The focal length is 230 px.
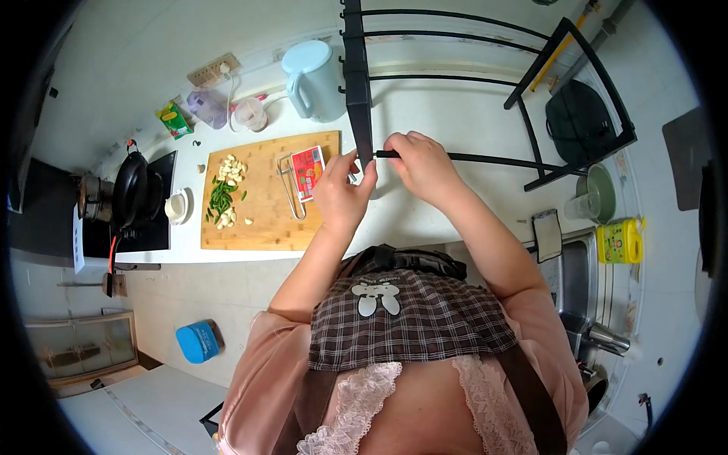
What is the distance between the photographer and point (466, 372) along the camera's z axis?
0.559ft

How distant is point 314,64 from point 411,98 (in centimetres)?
34.2

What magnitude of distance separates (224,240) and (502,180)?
0.895 meters

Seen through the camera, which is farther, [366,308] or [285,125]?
[285,125]

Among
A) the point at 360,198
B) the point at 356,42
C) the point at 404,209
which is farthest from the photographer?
the point at 404,209

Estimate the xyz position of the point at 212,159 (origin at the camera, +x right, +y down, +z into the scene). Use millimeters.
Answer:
(-539, -214, 687)

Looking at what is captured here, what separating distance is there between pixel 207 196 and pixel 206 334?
3.561 feet

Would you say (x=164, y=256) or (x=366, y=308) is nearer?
(x=366, y=308)

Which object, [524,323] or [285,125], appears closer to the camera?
[524,323]

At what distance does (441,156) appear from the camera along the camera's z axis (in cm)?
29.2

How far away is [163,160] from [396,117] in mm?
944

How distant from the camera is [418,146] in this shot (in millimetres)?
284

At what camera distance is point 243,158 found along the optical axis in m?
0.668

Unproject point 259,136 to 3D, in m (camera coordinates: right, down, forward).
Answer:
(-0.345, -0.273, 0.687)

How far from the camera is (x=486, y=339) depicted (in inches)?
8.00

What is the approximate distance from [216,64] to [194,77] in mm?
105

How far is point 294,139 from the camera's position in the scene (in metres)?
0.664

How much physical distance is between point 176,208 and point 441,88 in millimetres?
1029

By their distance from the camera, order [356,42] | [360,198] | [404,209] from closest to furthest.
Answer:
[356,42] → [360,198] → [404,209]

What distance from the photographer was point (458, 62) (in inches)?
24.73

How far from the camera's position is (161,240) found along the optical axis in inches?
26.60

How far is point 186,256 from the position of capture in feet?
2.151

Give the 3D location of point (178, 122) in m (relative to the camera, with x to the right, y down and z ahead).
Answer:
(-0.766, -0.398, 0.674)
